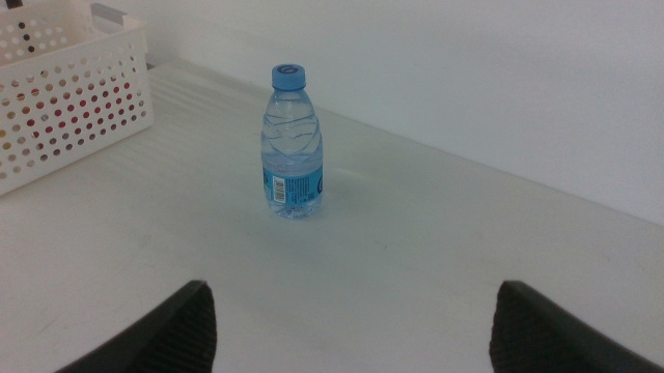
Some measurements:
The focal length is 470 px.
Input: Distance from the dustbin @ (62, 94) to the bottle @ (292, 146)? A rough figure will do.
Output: 29 cm
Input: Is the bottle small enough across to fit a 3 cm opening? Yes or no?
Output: No
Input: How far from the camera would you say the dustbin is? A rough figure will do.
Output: 54 cm
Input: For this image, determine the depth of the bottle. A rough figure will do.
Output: 46 cm
